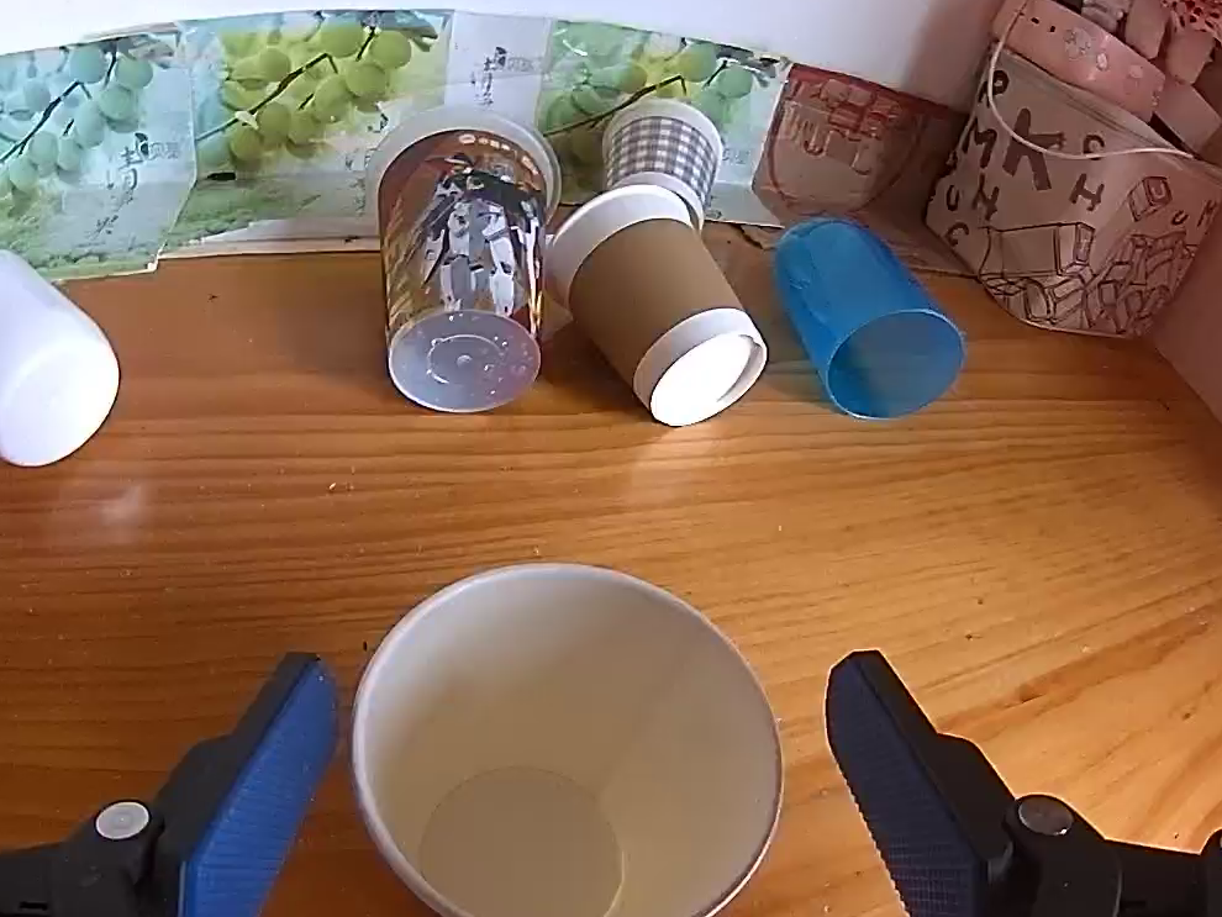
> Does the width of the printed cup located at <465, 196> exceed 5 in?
nope
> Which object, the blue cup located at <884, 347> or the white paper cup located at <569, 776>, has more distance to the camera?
the blue cup
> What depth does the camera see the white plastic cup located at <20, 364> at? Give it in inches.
approximately 7.8 in
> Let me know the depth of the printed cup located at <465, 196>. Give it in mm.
approximately 271 mm
